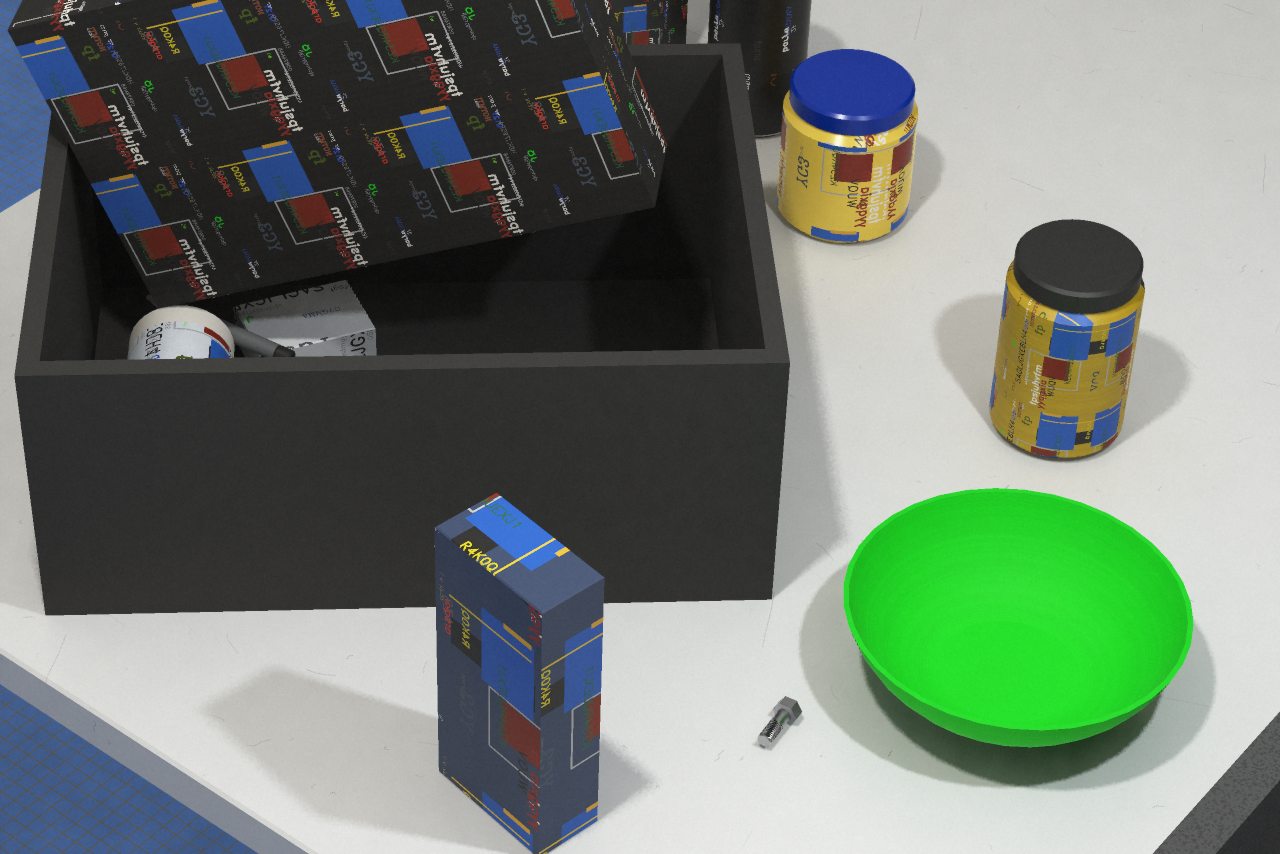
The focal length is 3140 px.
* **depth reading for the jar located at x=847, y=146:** 1.95 m
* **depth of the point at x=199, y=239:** 1.79 m
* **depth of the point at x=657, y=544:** 1.72 m
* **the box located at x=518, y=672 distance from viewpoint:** 1.53 m
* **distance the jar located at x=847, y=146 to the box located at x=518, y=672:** 0.54 m
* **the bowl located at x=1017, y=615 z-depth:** 1.74 m
